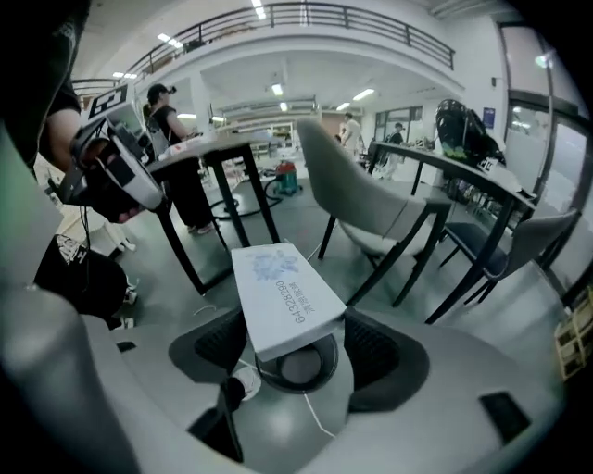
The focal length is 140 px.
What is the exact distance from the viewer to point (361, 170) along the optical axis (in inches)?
9.91

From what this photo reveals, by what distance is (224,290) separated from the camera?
2.684 feet

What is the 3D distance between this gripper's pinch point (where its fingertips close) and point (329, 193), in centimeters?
32.3

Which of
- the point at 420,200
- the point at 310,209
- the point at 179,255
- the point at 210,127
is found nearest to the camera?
the point at 420,200

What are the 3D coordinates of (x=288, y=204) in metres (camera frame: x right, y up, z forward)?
(-0.080, 0.467, 1.730)

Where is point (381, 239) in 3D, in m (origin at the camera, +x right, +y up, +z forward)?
(0.299, 0.006, 0.440)

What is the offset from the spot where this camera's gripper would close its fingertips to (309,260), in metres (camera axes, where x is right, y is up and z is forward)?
(0.111, -0.083, 0.858)

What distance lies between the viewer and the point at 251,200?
6.613 feet

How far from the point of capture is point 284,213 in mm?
1545

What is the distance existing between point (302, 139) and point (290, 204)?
142.2 cm

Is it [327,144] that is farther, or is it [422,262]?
[422,262]

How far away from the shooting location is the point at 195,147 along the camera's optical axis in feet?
0.647

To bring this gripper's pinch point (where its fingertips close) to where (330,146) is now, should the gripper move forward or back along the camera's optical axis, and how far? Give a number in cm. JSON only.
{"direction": "forward", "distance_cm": 15.0}

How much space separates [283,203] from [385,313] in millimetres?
1571

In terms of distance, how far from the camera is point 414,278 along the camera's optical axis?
1.446 ft

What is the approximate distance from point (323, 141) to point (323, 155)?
0.105 feet

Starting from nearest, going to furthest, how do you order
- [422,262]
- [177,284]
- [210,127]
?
[422,262] → [177,284] → [210,127]

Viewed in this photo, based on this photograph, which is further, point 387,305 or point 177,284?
point 177,284

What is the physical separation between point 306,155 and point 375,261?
387 millimetres

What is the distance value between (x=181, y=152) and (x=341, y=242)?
1089 millimetres

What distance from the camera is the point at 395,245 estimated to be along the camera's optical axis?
32.5cm

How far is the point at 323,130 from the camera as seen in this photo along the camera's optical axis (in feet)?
0.799

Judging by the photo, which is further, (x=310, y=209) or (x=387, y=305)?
(x=310, y=209)

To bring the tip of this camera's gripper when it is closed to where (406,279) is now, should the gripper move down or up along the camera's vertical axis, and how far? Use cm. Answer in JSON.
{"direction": "down", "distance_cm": 19.6}

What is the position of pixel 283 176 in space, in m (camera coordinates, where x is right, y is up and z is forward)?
(-0.151, 0.895, 1.828)

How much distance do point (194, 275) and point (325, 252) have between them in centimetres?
86.6

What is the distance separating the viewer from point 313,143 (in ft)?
0.944
